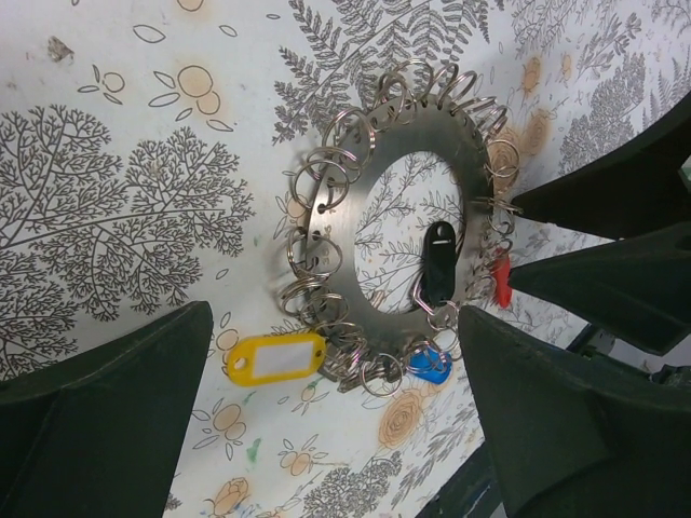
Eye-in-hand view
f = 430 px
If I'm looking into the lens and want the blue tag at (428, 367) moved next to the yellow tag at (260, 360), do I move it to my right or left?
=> right
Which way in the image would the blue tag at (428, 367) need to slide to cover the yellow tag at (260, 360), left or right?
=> left
